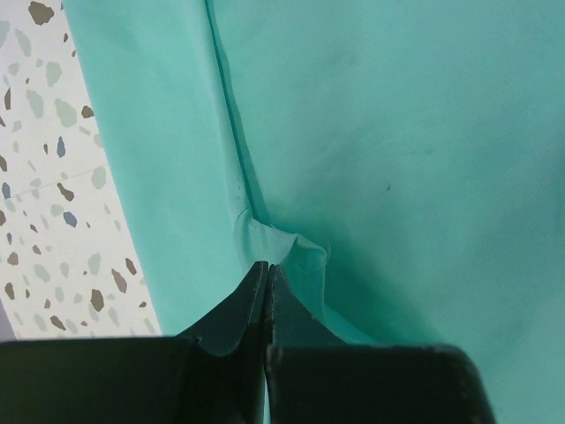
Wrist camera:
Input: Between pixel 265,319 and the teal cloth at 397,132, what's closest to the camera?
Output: Pixel 265,319
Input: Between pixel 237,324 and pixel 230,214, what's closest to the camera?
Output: Pixel 237,324
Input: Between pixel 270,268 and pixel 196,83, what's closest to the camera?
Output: Pixel 270,268
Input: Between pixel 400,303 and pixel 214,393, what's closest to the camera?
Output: Pixel 214,393
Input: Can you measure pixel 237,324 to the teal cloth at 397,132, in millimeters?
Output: 122 millimeters
